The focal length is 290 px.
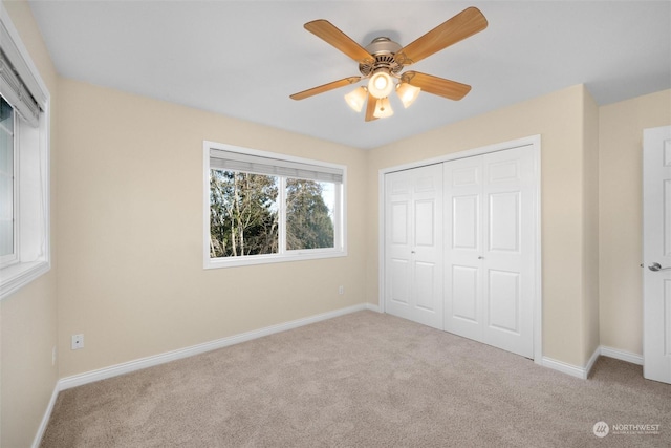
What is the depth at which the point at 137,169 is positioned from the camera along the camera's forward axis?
2531mm

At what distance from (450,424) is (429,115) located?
8.74 ft

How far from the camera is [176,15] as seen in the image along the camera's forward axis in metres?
1.59

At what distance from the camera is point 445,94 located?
6.42 feet

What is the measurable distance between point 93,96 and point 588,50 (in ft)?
11.8

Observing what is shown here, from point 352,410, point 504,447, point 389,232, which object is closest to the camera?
point 504,447

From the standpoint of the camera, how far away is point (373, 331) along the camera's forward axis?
135 inches

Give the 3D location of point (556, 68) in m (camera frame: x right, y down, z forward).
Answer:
(1.61, -1.13, 2.14)

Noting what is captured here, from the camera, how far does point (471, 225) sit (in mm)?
3148

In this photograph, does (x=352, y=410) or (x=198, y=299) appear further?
(x=198, y=299)

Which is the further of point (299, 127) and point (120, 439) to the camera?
point (299, 127)

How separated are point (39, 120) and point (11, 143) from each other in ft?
0.84

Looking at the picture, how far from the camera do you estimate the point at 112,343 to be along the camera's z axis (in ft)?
7.89

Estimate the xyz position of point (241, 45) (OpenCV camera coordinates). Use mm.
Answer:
(-594, -1128, 1855)

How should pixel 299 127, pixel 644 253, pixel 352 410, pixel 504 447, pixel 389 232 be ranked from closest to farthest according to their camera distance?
pixel 504 447
pixel 352 410
pixel 644 253
pixel 299 127
pixel 389 232

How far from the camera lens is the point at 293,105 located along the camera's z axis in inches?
109

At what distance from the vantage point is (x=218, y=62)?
80.7 inches

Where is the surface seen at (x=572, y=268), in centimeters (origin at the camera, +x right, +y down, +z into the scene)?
(196, 36, 242)

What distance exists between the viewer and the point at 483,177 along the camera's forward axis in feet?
9.93

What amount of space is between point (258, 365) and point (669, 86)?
4.15 metres

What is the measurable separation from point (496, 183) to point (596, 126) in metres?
0.97

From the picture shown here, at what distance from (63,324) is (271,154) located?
2330 millimetres

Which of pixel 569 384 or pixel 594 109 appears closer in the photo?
pixel 569 384
